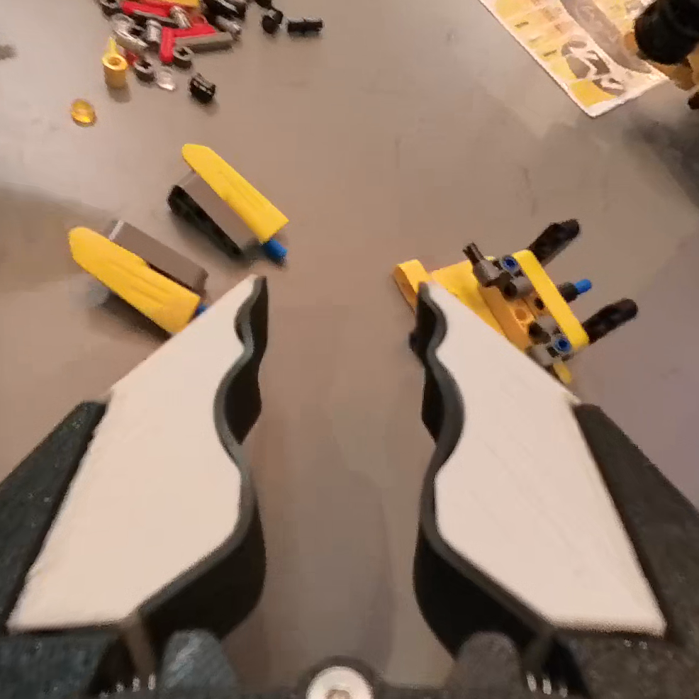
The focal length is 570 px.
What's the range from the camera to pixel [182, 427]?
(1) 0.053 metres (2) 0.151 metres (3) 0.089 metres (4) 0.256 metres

(3) 0.089 metres

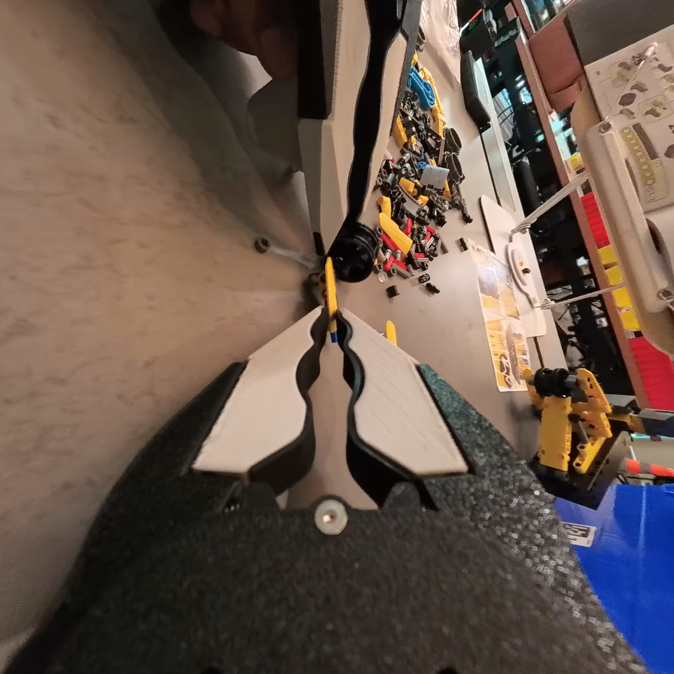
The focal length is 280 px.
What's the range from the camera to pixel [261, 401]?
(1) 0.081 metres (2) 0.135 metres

(1) 0.081 metres

